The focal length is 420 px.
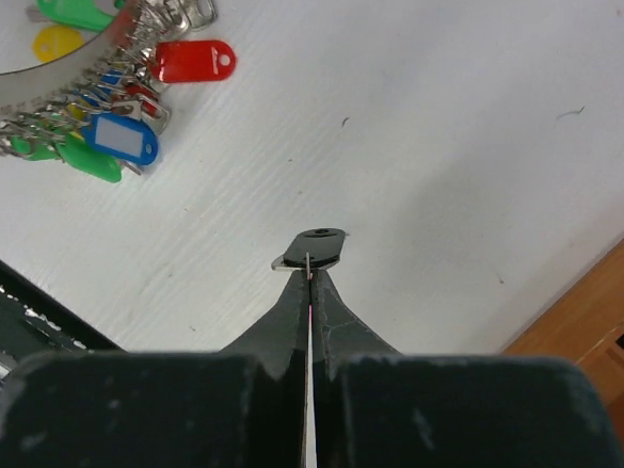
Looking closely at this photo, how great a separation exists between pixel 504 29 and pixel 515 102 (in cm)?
4.2

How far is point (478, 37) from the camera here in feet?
0.770

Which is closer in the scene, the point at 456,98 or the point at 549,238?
the point at 456,98

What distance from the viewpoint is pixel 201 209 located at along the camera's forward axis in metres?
0.259

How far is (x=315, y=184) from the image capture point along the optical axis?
25.5 cm

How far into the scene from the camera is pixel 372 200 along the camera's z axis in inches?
10.15

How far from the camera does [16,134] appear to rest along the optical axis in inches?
6.69

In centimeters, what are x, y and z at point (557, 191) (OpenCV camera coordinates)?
(15.3, -2.7, 25.7)

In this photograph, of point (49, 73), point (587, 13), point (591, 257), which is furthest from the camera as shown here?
point (591, 257)

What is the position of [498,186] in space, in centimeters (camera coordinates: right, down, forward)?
(11.6, -3.0, 25.6)

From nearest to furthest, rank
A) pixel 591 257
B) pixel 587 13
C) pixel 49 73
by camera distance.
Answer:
pixel 49 73, pixel 587 13, pixel 591 257

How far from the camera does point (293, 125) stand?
9.71 inches

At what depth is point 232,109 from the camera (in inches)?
9.61

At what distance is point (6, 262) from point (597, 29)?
38.6 cm

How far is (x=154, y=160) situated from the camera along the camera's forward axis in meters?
0.249

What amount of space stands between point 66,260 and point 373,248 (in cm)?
19.7

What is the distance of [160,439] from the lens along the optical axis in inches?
1.18

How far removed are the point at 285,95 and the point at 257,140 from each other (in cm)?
3.1

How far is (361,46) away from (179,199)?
0.141m

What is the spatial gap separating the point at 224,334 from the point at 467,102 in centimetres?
21.2

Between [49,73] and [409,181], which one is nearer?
[49,73]

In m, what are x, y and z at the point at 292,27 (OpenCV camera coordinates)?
(-0.011, -0.117, 0.233)
